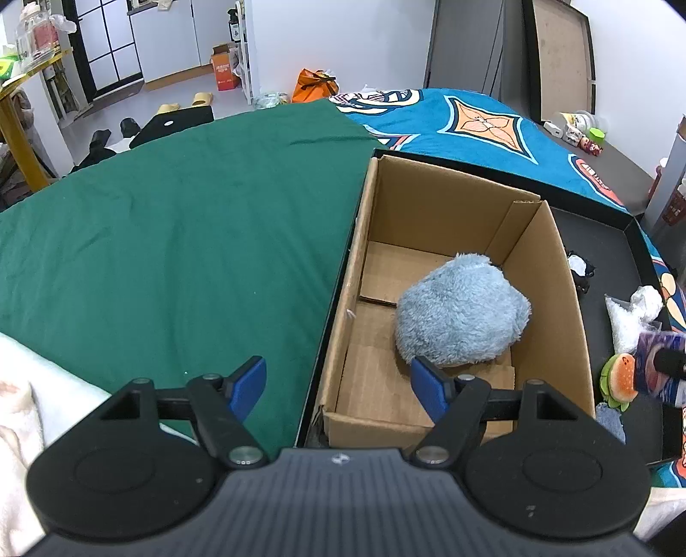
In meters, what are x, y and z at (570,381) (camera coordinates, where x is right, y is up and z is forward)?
(0.139, -0.058, 0.149)

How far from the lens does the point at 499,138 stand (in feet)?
1.54

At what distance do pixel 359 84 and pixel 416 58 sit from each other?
0.35 meters

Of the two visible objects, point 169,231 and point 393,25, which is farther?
point 393,25

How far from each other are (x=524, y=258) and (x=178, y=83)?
2.63 metres

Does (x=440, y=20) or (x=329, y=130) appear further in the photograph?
(x=440, y=20)

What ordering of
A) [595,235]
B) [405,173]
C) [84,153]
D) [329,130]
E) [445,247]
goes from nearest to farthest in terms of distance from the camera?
[405,173], [445,247], [595,235], [329,130], [84,153]

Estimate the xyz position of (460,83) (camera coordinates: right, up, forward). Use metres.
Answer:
(0.576, 0.959, 1.215)

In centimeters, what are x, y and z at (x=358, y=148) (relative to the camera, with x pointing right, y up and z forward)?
(2.7, 19.8, 43.1)

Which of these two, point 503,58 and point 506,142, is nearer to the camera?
point 506,142

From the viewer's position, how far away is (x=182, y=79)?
187.9 centimetres

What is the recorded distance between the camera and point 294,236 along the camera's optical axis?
32.7 centimetres

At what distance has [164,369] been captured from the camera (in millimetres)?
238

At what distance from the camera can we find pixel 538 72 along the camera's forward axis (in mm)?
545

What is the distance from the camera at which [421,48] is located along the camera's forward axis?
1.28 metres

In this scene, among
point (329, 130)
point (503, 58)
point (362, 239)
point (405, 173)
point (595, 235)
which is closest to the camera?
point (362, 239)

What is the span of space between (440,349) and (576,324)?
9.1cm

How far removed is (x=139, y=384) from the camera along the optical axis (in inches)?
3.24

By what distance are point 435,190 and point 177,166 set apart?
38.2 centimetres

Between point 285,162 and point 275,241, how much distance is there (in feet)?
0.50

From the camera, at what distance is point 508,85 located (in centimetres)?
60.4

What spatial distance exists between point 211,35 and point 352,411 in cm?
260.3

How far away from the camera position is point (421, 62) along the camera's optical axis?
135.5 cm
